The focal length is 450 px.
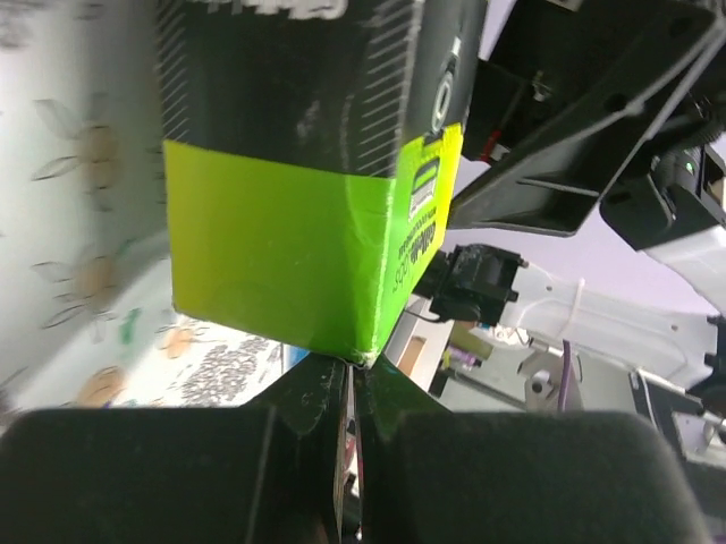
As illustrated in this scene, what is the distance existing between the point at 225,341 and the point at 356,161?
151 millimetres

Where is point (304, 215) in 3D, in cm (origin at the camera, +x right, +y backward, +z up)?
(-1.1, -9.6, 1.3)

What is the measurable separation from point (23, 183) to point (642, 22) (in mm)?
223

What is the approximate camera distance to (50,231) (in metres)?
0.10

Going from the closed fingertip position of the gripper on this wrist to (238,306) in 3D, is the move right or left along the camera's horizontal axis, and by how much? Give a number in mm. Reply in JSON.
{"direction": "left", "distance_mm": 27}

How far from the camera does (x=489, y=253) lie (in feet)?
1.65

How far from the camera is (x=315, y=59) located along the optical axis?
0.275 ft

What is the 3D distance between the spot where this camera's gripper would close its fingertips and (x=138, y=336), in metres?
0.07

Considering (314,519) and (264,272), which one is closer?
(314,519)

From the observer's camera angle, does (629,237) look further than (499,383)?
No

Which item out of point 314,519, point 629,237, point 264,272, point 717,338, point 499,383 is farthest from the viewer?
point 499,383

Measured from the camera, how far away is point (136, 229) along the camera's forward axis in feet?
0.43

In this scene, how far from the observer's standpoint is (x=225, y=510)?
0.095 ft

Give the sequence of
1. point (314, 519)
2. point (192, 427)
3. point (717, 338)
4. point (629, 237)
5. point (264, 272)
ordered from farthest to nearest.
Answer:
1. point (717, 338)
2. point (629, 237)
3. point (264, 272)
4. point (314, 519)
5. point (192, 427)

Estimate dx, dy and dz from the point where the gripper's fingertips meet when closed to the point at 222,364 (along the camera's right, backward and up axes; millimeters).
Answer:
(-64, -72, -26)

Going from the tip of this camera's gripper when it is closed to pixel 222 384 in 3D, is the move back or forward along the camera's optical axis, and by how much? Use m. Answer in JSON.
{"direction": "forward", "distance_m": 0.082}

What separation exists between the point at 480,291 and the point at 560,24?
0.30m

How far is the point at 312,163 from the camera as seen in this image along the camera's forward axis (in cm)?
9.1

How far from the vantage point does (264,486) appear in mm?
31

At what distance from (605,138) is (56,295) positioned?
214 millimetres

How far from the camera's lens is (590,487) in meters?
0.03

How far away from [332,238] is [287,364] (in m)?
0.24

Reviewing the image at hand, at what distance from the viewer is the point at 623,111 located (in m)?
0.17

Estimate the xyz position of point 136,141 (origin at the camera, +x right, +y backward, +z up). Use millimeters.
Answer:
(-58, -118, 36)

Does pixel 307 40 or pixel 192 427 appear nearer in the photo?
pixel 192 427

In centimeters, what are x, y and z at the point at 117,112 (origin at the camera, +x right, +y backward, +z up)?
(-5.9, -10.9, 4.0)

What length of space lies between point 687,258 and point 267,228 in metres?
0.35
